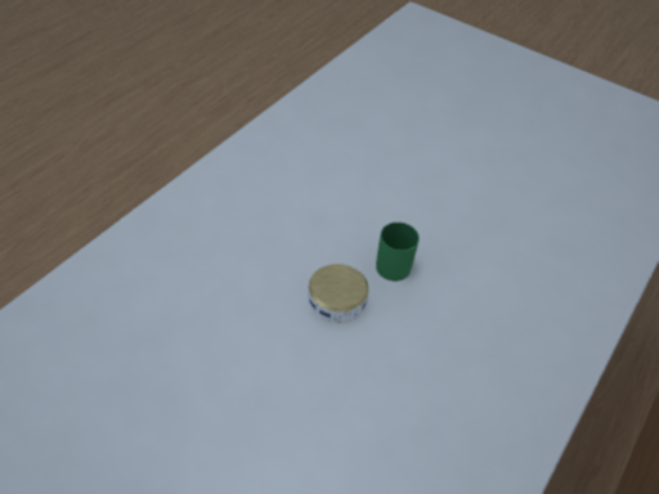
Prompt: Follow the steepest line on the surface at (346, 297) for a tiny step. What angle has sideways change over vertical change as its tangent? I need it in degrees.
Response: 90°

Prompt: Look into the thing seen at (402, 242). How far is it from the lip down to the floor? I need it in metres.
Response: 0.068 metres

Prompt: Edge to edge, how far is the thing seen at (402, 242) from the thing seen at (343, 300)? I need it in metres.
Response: 0.037 metres

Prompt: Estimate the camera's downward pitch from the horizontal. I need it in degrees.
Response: 49°

